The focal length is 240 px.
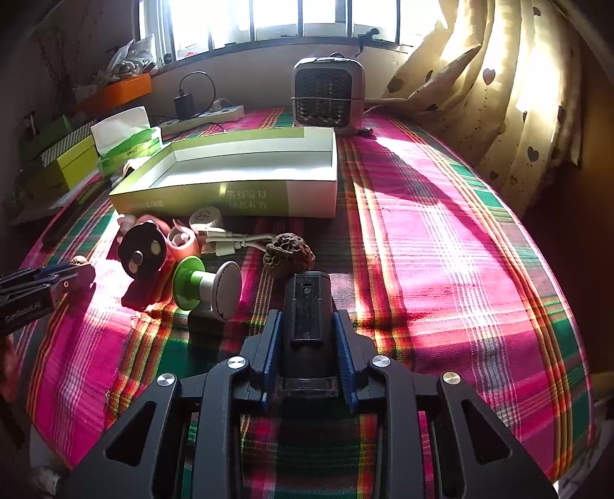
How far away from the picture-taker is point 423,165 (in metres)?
0.274

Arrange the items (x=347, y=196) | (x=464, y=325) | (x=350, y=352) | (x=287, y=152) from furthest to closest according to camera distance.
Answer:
(x=287, y=152) > (x=347, y=196) > (x=464, y=325) > (x=350, y=352)

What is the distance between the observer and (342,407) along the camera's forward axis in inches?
3.75

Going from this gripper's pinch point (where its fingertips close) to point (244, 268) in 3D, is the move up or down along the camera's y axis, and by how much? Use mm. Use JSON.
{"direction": "up", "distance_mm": 29}

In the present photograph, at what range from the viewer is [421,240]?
6.81 inches

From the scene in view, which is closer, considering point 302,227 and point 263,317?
point 263,317

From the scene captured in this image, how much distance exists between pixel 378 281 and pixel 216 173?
224mm

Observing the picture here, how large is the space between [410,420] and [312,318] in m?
0.067

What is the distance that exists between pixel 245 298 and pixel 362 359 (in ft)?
0.289

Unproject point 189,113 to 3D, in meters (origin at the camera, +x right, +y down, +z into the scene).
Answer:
(-0.295, -0.369, 0.468)

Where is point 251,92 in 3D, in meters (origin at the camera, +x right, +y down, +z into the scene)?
(-0.158, -0.487, 0.562)

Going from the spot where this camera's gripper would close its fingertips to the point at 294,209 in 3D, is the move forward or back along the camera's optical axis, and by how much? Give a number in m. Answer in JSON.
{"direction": "forward", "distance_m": 0.058}

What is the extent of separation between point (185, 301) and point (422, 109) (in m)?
0.637

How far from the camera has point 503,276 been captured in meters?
0.142

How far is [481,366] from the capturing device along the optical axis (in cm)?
9.8

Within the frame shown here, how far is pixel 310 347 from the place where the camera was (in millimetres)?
99

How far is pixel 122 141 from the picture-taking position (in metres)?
0.315

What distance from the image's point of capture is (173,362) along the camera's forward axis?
11.1cm

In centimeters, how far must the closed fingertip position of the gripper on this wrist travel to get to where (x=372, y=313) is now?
3.9

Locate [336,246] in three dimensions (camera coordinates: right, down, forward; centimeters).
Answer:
(2.3, -0.8, 17.1)

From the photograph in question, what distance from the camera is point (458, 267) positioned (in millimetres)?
151

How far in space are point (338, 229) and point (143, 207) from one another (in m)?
0.192

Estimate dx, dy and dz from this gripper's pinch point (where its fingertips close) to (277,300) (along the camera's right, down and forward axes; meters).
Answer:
(-0.017, -0.011, 0.011)

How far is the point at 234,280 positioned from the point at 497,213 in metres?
0.280

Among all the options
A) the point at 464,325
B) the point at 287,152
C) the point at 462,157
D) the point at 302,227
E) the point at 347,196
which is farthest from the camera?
the point at 462,157

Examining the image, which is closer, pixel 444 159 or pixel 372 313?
pixel 372 313

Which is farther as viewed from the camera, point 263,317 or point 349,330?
point 263,317
